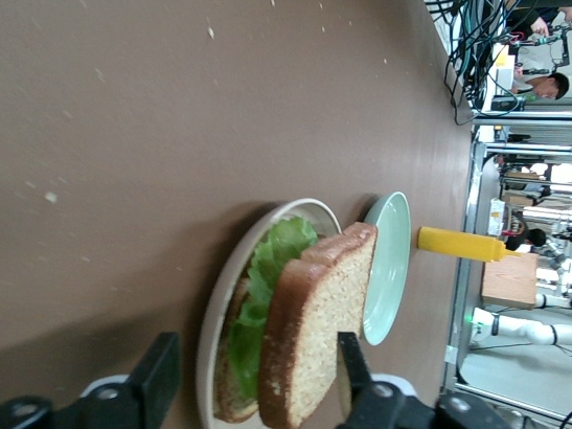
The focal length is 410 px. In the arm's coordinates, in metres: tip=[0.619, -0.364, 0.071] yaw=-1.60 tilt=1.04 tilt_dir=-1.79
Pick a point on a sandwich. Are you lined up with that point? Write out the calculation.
Sandwich: at (299, 294)
Where the gripper would land if lowered vertically: (128, 302)
Error right in the image ≈ 0.051 m
Error up in the image ≈ -0.001 m
Image right, in the arm's axes = (cos(yaw), sin(yaw)) = (cos(-1.60), sin(-1.60)) = (-0.029, -1.000)
Image up, in the arm's axes = (-sin(yaw), cos(yaw)) = (1.000, -0.029)
Move = error right × image right + error up × image up = 0.051 × (-0.029, -1.000) + (-0.001) × (1.000, -0.029) = (-0.002, -0.051) m
Target = tip + move = (0.619, -0.364) + (-0.002, -0.051) = (0.617, -0.415) m
Distance to move = √((-0.002)² + (-0.051)²) = 0.051 m
Lined up (within 0.02 m)? 0.051 ≥ 0.02, so no
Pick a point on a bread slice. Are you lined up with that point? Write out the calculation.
Bread slice: at (320, 291)
Where the gripper would land if lowered vertically: (128, 302)
Error right in the image ≈ 0.066 m
Error up in the image ≈ -0.004 m
Image right, in the arm's axes = (cos(yaw), sin(yaw)) = (cos(-1.60), sin(-1.60)) = (-0.029, -1.000)
Image up, in the arm's axes = (-sin(yaw), cos(yaw)) = (1.000, -0.029)
Move = error right × image right + error up × image up = 0.066 × (-0.029, -1.000) + (-0.004) × (1.000, -0.029) = (-0.006, -0.066) m
Target = tip + move = (0.619, -0.364) + (-0.006, -0.066) = (0.613, -0.430) m
Distance to move = √((-0.006)² + (-0.066)²) = 0.066 m
Lined up (within 0.02 m)? 0.066 ≥ 0.02, so no
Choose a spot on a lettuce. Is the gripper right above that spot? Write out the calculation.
Lettuce: at (291, 236)
Where the gripper would land if lowered vertically: (128, 302)
Error right in the image ≈ 0.098 m
Error up in the image ≈ 0.011 m
Image right, in the arm's axes = (cos(yaw), sin(yaw)) = (cos(-1.60), sin(-1.60)) = (-0.029, -1.000)
Image up, in the arm's axes = (-sin(yaw), cos(yaw)) = (1.000, -0.029)
Move = error right × image right + error up × image up = 0.098 × (-0.029, -1.000) + 0.011 × (1.000, -0.029) = (0.008, -0.098) m
Target = tip + move = (0.619, -0.364) + (0.008, -0.098) = (0.627, -0.462) m
Distance to move = √(0.008² + (-0.098)²) = 0.098 m
Lined up (within 0.02 m)? 0.098 ≥ 0.02, so no
